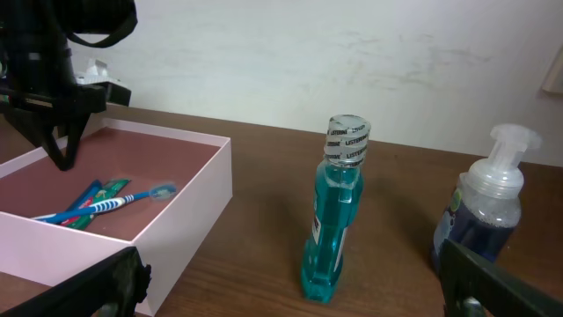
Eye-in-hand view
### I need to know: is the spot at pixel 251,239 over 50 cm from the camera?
No.

